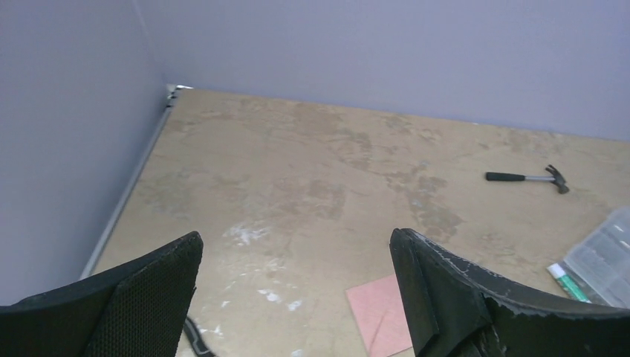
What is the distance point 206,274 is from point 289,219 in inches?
6.57

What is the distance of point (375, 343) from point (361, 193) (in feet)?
0.866

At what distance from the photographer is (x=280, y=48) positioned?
655mm

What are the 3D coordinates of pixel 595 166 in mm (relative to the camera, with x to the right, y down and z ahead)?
(622, -34, 713)

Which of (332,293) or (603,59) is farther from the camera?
(603,59)

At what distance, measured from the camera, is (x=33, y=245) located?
439 millimetres

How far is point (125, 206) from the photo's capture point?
1.882ft

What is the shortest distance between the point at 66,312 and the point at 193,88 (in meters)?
0.770

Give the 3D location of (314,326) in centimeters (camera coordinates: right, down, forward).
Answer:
(-0.8, 22.2, 48.5)

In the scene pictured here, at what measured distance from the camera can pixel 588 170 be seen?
0.703 m

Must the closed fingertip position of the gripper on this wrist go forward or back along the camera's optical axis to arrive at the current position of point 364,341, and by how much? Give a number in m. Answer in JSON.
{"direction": "forward", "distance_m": 0.331}

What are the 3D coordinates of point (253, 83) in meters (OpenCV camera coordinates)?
(-0.153, -0.224, 0.734)

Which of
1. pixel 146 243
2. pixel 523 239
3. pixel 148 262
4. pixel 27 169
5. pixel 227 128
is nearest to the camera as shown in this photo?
pixel 148 262

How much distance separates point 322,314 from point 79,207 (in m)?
0.429

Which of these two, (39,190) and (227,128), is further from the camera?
(227,128)

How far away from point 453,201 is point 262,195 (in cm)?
37.3

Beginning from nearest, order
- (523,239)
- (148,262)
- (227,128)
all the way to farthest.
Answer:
(148,262)
(523,239)
(227,128)

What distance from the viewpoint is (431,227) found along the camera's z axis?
1.951 ft

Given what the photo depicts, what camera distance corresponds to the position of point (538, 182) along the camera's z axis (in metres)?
0.672

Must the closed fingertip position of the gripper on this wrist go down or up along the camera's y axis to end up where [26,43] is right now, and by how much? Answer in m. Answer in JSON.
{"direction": "up", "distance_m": 0.196}

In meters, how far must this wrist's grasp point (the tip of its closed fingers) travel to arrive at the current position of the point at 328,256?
0.414

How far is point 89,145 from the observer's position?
523 millimetres

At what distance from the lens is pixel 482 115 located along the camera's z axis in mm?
745

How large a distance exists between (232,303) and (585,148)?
839 mm

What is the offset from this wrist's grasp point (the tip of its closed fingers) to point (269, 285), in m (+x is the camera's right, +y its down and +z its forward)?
(-0.074, 0.144, 0.365)

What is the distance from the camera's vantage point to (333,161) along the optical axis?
25.96 inches

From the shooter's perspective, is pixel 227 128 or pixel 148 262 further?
pixel 227 128
